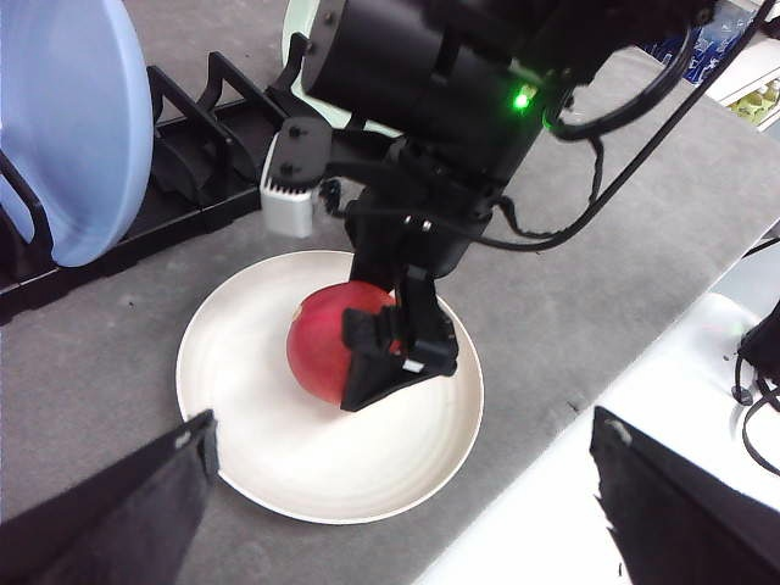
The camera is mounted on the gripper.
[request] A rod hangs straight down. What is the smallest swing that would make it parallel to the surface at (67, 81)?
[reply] 19 deg
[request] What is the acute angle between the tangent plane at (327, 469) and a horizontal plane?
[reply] 1 deg
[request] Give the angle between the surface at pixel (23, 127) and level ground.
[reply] 61 deg
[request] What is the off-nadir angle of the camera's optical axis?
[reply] 40 deg
